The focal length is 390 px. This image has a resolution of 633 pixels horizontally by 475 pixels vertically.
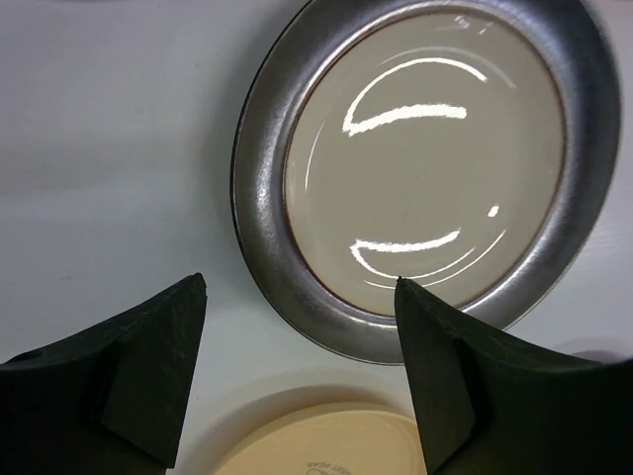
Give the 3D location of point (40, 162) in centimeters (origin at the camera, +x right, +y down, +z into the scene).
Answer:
(-13.0, -3.5, 17.8)

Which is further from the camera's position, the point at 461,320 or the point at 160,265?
the point at 160,265

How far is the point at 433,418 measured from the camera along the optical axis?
0.331 feet

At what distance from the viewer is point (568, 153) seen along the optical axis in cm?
23.8

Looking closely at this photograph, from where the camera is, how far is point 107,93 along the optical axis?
17.5 cm

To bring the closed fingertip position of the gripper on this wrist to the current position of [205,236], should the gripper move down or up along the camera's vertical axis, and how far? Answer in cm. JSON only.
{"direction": "up", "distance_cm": 2.0}

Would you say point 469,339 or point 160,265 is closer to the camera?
point 469,339

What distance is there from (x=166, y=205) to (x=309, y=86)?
94mm

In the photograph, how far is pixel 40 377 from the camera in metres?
0.058

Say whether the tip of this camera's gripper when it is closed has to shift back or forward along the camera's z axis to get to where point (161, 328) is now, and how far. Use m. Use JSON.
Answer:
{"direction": "back", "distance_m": 0.045}

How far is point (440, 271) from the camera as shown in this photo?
0.257 meters

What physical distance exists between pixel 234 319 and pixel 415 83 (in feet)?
0.555

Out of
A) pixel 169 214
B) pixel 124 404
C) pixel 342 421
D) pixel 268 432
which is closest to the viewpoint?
pixel 124 404

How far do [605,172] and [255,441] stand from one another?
0.273 m

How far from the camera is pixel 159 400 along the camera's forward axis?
103 mm

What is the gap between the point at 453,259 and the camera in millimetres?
256

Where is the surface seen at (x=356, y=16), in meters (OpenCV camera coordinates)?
(0.017, -0.102, 0.177)

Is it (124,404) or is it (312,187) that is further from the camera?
(312,187)

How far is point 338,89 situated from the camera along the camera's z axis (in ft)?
0.658

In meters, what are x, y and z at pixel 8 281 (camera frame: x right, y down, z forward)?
(-0.157, 0.022, 0.193)

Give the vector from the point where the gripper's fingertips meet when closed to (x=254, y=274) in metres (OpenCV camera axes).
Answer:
(-0.027, 0.000, 0.049)

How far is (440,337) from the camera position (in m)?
0.094

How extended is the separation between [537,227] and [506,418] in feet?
0.770

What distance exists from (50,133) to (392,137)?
16.9cm

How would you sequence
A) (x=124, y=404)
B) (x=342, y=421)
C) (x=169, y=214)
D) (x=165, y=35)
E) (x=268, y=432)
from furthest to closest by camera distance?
1. (x=342, y=421)
2. (x=268, y=432)
3. (x=169, y=214)
4. (x=165, y=35)
5. (x=124, y=404)

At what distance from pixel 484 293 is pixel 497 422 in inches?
8.32

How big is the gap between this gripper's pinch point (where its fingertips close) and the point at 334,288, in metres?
0.094
